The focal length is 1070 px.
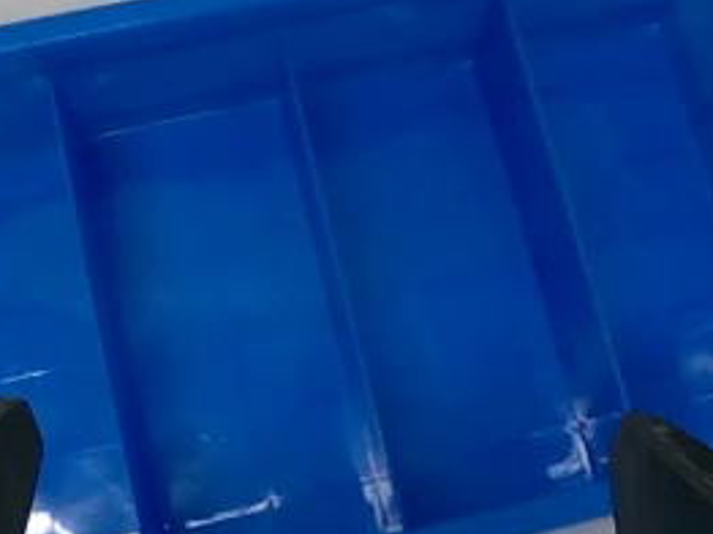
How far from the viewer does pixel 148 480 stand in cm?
37.9

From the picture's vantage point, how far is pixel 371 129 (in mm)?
434

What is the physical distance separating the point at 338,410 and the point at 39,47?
168 mm

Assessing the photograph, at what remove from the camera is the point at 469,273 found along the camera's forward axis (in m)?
0.42

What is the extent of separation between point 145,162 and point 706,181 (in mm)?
226

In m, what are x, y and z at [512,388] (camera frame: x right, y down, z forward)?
(0.060, 0.047, 0.411)

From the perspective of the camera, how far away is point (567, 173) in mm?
434

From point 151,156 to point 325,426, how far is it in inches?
5.01

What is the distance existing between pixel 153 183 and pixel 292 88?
0.236 ft

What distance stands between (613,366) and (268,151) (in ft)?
0.53

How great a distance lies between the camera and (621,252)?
0.43 metres

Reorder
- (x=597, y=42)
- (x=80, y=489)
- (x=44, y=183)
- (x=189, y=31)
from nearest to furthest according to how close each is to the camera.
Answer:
(x=189, y=31) < (x=80, y=489) < (x=44, y=183) < (x=597, y=42)

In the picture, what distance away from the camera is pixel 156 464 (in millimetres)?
396

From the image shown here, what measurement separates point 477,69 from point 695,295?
126 millimetres

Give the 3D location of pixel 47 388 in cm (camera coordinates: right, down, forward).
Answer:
(-11.6, 4.6, 40.2)

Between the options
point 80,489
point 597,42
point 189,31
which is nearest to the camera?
point 189,31

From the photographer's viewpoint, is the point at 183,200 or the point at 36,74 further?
the point at 183,200

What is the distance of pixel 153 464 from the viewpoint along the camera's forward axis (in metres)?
0.40

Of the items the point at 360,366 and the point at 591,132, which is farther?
the point at 591,132

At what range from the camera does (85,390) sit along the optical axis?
402mm

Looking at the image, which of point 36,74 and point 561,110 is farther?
point 561,110

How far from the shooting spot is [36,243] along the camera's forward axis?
0.41 meters

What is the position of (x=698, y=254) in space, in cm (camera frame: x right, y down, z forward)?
(13.7, -0.5, 42.9)
